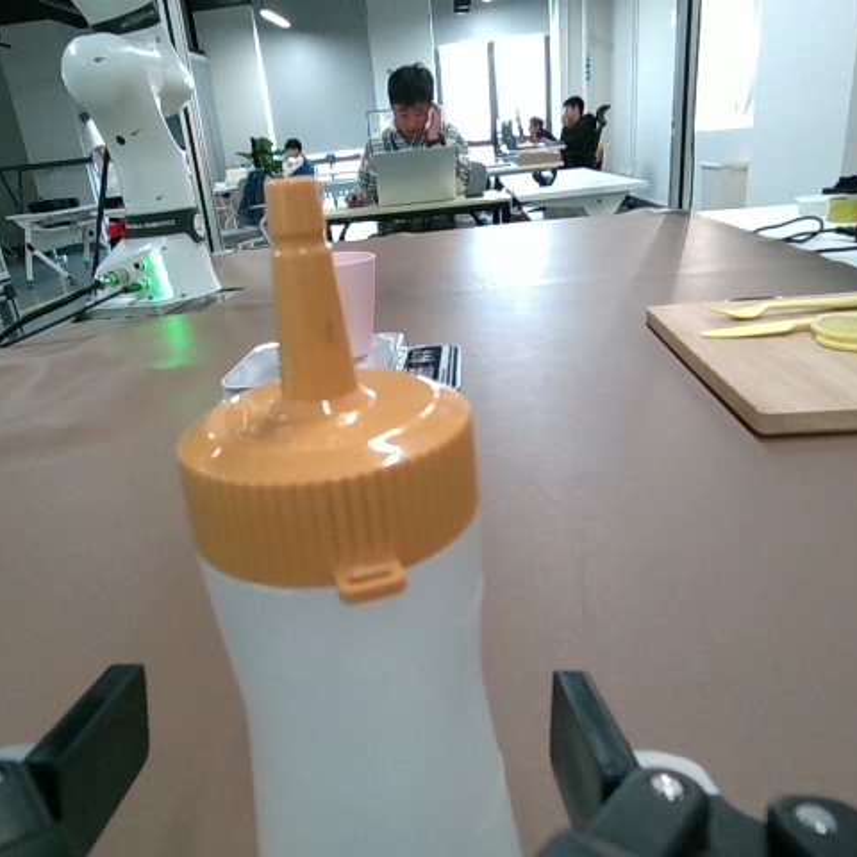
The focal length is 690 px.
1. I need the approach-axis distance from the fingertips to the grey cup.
not in the image
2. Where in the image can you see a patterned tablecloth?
not found
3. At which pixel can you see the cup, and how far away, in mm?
(357, 297), 569 millimeters
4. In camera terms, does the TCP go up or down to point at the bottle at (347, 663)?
up
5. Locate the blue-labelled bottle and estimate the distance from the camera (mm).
no blue-labelled bottle in this image
